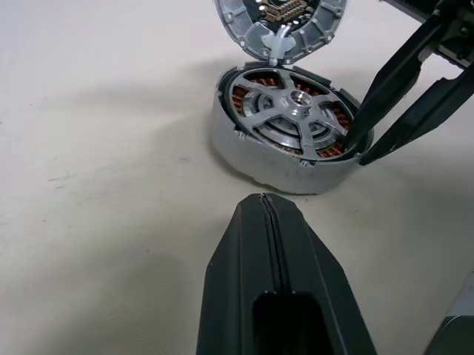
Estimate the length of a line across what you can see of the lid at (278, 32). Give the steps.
Real span ≈ 6.4 cm
Endpoints: (228, 32), (334, 32)
Apparent span = 334 - 228 = 106 px
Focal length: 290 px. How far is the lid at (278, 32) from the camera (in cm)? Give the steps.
Distance from the camera = focal length × real span / apparent span = 290 × 6.4 / 106 = 17.5 cm
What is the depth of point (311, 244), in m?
0.067
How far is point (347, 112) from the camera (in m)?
0.179
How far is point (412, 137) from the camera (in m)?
0.140
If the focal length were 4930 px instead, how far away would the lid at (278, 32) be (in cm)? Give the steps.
Distance from the camera = focal length × real span / apparent span = 4930 × 6.4 / 106 = 297.7 cm
